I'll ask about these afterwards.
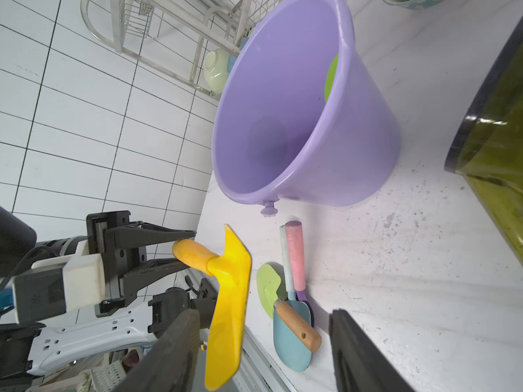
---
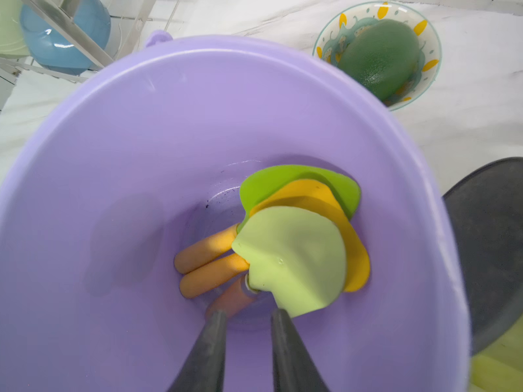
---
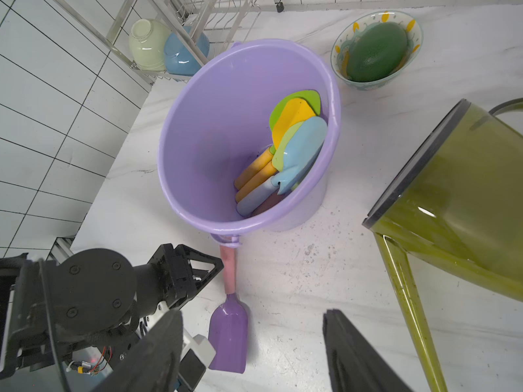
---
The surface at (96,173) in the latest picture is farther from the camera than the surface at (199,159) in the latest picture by 29 centimeters.
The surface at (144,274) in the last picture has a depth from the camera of 24 centimeters.
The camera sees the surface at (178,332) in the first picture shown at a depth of 8 centimeters.
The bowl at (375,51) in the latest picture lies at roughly 32 centimeters from the camera.
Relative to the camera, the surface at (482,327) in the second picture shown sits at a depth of 14 centimeters.
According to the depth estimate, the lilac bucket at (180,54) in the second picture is 11 centimeters from the camera.
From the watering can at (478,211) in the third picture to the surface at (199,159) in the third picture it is 32 centimeters.
